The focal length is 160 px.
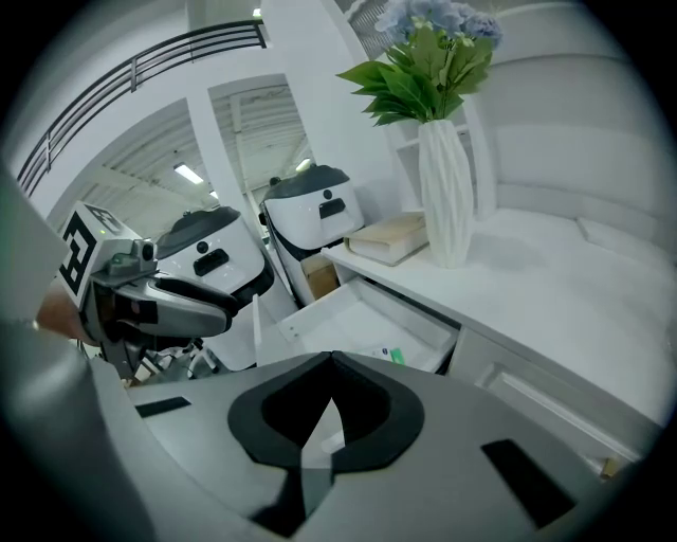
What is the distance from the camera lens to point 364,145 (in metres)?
0.84

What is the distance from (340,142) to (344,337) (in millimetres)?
1260

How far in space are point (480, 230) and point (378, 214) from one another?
81.4 cm

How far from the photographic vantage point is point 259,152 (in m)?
3.06

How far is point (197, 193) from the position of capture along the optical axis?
3002 millimetres

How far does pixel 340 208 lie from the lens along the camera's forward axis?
0.86 metres

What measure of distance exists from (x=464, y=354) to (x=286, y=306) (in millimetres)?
908

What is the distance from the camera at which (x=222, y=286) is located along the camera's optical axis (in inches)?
26.20

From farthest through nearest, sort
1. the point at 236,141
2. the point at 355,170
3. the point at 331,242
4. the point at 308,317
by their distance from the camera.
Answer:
the point at 236,141 → the point at 355,170 → the point at 331,242 → the point at 308,317

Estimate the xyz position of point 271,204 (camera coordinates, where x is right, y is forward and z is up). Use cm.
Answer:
(-37.5, 83.6, 37.8)

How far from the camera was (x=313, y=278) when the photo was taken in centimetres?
59.8

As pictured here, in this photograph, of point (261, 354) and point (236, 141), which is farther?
point (236, 141)

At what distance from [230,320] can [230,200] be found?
1451mm

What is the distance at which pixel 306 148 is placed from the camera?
351.5 centimetres

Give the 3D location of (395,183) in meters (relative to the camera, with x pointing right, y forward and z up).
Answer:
(0.330, 0.812, 0.497)

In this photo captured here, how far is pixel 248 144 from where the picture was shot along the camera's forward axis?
97.68 inches

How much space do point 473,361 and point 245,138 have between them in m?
3.83

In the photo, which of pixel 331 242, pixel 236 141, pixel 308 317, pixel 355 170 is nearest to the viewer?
pixel 308 317

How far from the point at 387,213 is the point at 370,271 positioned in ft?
2.68

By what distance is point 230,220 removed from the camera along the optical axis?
673 millimetres

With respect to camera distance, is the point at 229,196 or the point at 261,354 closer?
the point at 261,354

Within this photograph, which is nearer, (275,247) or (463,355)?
(463,355)

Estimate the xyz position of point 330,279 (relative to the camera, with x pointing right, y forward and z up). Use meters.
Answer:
(-0.025, 0.620, -0.035)
